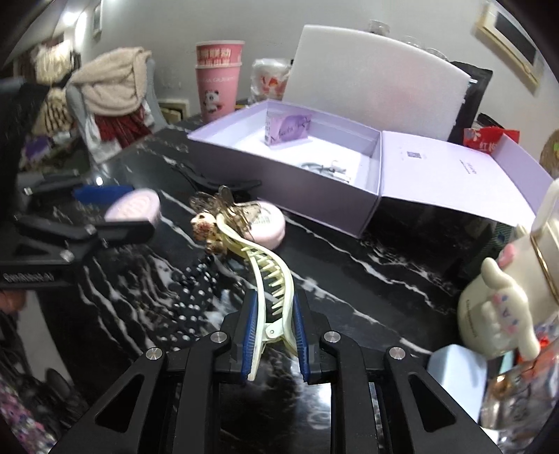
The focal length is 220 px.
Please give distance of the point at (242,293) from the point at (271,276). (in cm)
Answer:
5.1 centimetres
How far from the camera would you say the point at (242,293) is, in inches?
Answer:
6.5 inches
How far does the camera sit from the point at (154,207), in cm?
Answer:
13.8 centimetres
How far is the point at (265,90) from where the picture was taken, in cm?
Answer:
41.3 centimetres
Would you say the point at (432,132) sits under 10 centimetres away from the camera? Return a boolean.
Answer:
false
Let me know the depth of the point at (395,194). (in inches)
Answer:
6.6 inches
